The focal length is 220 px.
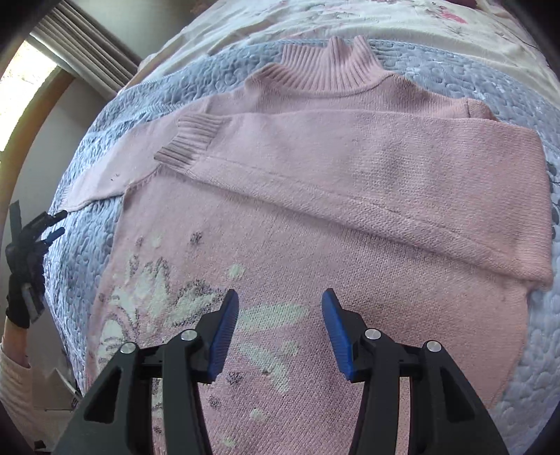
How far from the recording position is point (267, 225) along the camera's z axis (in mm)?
173

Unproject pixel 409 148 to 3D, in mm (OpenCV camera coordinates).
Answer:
(110, -77, 147)

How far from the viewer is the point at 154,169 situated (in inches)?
9.83

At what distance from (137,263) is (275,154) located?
0.622ft

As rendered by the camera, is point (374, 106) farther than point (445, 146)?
Yes

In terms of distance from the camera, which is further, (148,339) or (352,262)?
(148,339)

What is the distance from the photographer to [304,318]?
13.8 cm

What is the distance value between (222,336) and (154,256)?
0.156 m

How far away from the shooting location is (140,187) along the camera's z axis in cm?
24.5

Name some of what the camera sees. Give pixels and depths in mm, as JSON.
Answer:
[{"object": "sweater", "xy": [315, 280], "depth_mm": 146}]

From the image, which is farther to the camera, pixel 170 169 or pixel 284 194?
pixel 170 169

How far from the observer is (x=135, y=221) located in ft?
0.745

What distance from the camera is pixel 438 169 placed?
131 millimetres

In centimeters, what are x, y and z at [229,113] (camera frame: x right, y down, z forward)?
(-6.7, -16.6, 24.5)

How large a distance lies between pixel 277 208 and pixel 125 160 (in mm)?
307

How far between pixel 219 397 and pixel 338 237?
0.520ft

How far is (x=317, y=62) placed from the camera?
23.4 cm

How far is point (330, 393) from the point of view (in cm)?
11.3
